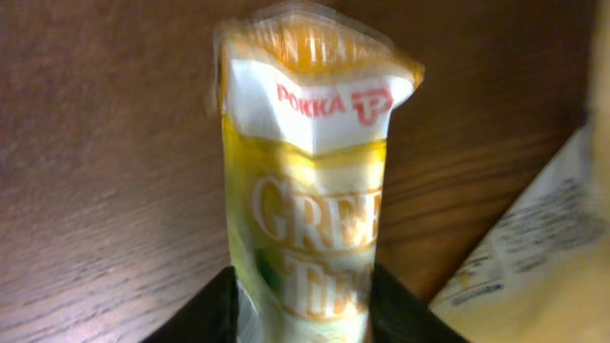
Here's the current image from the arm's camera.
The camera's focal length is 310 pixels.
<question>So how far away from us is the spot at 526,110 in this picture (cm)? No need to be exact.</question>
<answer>13 cm</answer>
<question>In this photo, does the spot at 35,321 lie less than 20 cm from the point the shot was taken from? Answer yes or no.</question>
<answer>yes</answer>
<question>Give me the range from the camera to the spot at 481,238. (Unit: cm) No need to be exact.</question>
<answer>15 cm</answer>
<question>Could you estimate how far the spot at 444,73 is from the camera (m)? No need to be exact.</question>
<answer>0.12 m</answer>
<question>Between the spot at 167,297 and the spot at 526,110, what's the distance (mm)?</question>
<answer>175 mm</answer>
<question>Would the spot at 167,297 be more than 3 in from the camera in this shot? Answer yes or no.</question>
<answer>yes</answer>
